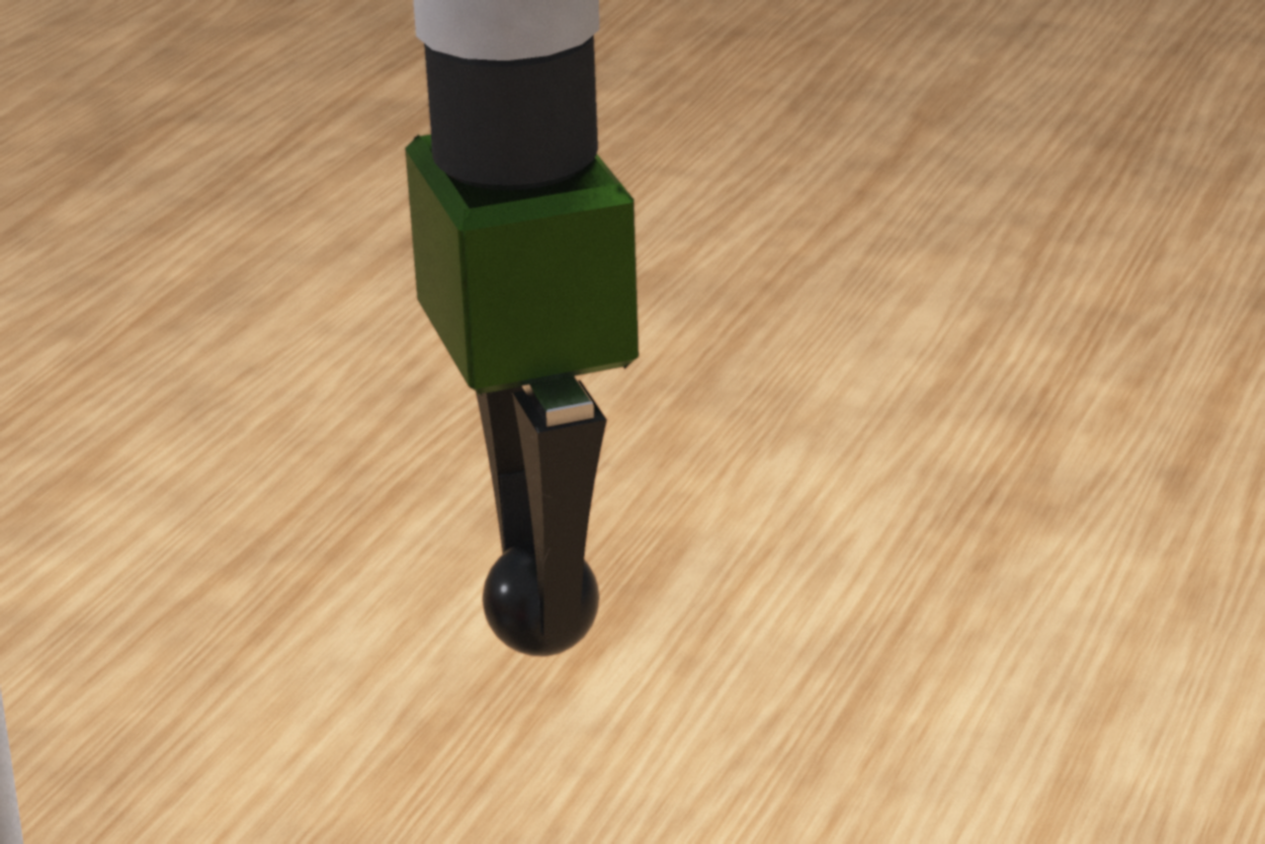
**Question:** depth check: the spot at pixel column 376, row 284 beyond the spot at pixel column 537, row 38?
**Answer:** Yes.

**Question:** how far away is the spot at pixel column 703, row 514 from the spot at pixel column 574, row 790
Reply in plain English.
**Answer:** Somewhere around 9 inches.

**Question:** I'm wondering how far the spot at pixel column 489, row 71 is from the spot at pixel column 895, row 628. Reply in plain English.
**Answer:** Straight line: 19 inches.

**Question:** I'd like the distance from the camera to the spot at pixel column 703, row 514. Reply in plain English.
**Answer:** It's about 48 inches away.

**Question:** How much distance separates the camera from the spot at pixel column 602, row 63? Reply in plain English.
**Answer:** That's 69 inches.

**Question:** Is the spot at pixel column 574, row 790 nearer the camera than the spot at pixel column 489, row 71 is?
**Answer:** No.

